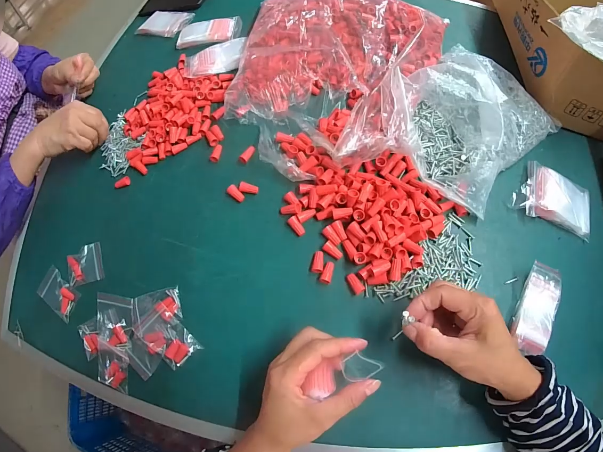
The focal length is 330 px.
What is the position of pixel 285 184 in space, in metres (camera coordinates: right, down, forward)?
(-0.019, -0.048, 0.384)

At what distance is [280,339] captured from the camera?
0.33 metres

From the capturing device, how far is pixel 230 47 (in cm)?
44.6

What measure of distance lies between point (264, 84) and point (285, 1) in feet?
0.56

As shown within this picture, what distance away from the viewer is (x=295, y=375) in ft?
0.80

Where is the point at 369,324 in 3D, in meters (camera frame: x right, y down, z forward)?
(0.069, 0.104, 0.327)

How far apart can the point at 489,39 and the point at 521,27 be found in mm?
81

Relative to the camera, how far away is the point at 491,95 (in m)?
0.33

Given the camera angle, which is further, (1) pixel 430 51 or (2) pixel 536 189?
(1) pixel 430 51

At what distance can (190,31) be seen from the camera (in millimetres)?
485

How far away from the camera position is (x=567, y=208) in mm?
323

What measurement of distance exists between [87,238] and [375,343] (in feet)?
1.27

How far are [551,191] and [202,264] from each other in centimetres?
44.4

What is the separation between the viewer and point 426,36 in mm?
389

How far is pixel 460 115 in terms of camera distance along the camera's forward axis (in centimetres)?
39.9

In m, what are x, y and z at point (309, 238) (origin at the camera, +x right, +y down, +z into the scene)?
(0.009, 0.013, 0.360)

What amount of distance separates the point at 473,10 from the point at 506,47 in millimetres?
116

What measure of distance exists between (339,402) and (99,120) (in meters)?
0.47

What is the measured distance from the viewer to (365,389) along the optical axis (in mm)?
245
